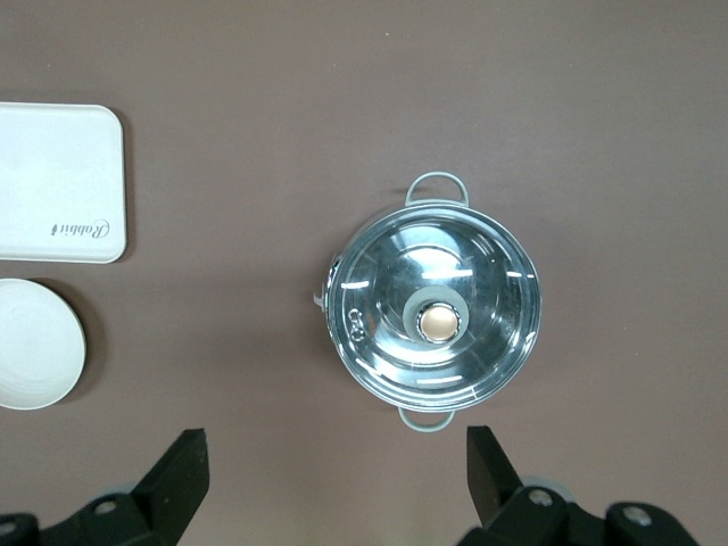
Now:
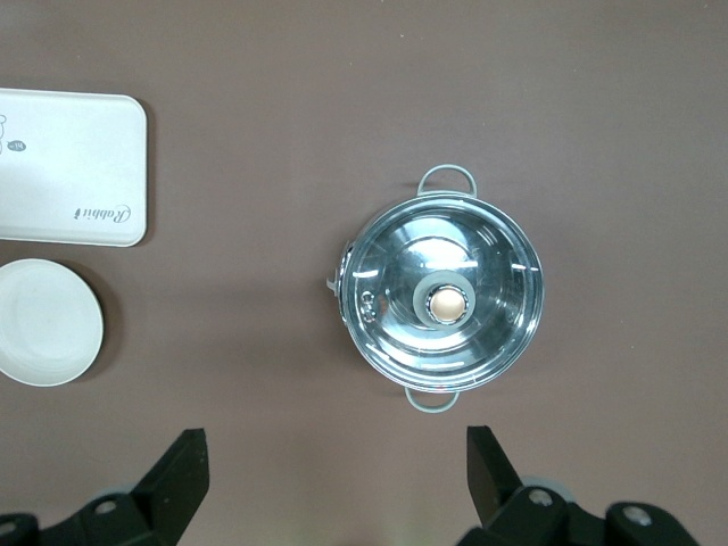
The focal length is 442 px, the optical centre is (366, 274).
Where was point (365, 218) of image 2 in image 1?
[354, 227]
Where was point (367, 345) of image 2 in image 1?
[358, 361]
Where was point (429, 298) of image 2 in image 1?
[419, 315]
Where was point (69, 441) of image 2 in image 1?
[56, 464]
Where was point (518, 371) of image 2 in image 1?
[517, 381]
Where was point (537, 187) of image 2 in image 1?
[533, 189]
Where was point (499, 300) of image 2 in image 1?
[495, 315]
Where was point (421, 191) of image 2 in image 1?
[409, 201]
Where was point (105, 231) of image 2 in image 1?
[83, 247]
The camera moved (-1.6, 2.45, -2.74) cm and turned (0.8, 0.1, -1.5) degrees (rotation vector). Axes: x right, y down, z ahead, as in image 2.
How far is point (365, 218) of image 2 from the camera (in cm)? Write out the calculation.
Match in image 1: (354, 227)
Lens distortion: small
Corrected for the turn = (354, 227) rotated by (-0.8, -0.1, 1.5) degrees = (354, 233)
Parallax in y = 233 - 218 = 15 px
Pixels from centre = 233 - 274 = -41 px
Depth = (focal length * move down - pixels from centre * move ahead) / parallax = (442 * 2.45 - (-41) * (-2.74)) / 15 = (1082.9 - 112.34) / 15 = 970.56 / 15 = 64.7 cm
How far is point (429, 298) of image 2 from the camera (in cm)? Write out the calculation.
Match in image 1: (419, 315)
Lens distortion: small
Corrected for the turn = (419, 315) rotated by (-0.8, -0.1, 1.5) degrees = (417, 323)
Parallax in y = 323 - 298 = 25 px
Pixels from centre = 323 - 274 = 49 px
Depth = (focal length * move down - pixels from centre * move ahead) / parallax = (442 * 2.45 - 49 * (-2.74)) / 25 = (1082.9 - (-134.26)) / 25 = 1217.16 / 25 = 48.7 cm
